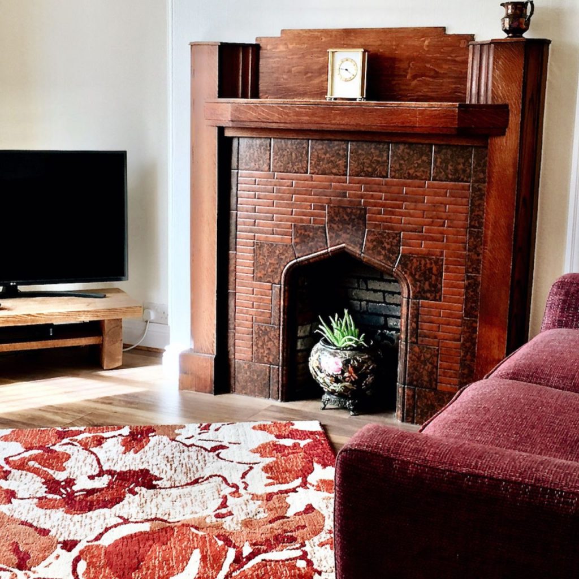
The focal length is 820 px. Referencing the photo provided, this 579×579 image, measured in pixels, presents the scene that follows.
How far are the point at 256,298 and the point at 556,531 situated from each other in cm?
249

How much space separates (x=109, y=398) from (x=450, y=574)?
8.36ft

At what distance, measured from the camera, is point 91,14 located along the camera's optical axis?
4199 mm

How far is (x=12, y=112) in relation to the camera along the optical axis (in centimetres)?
443

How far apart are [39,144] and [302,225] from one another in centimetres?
180

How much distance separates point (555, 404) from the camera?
1.95 meters

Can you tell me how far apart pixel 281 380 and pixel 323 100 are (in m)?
1.21

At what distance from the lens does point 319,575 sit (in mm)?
2119

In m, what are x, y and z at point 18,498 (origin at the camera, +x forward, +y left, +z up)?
(2.53, 0.84, -0.65)

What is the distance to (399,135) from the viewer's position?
3.16 m

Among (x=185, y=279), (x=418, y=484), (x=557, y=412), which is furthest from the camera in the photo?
(x=185, y=279)

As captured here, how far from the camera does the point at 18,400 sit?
3545 mm

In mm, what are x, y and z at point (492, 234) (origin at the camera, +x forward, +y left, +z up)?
(3082, -767, 206)

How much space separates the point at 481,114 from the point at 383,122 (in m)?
0.37

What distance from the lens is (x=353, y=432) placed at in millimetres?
3195

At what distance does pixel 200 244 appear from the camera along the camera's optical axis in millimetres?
3609

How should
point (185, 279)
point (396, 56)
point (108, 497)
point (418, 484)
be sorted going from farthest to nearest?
point (185, 279), point (396, 56), point (108, 497), point (418, 484)

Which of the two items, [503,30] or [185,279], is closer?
[503,30]

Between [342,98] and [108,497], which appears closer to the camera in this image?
[108,497]

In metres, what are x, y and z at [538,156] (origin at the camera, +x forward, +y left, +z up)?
(3.10, -0.94, 0.50)

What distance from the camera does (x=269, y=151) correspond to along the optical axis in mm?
3434

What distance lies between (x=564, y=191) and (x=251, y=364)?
1500 mm
